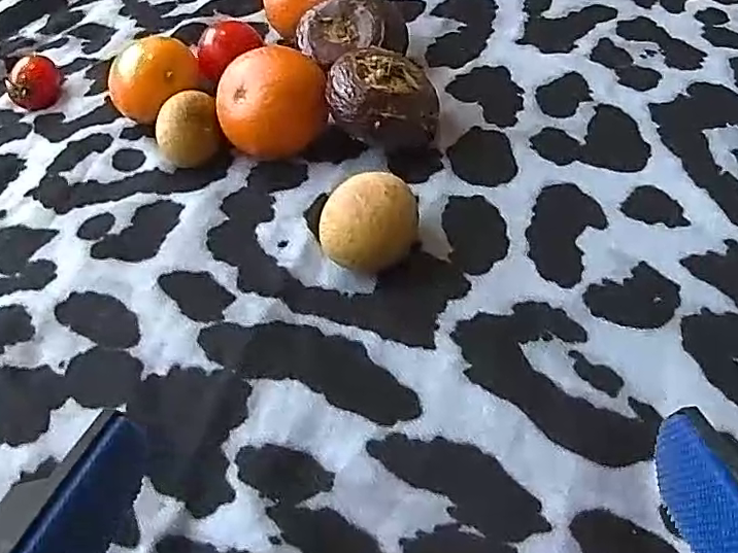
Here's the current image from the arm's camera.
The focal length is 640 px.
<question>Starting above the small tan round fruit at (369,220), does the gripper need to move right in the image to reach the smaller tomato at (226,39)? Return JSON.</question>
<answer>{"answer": "no"}</answer>
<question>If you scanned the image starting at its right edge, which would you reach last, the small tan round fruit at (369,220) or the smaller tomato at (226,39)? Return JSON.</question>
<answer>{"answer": "the smaller tomato"}</answer>
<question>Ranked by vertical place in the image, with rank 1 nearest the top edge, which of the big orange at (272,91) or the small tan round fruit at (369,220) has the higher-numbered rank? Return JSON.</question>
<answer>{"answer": "the small tan round fruit"}</answer>
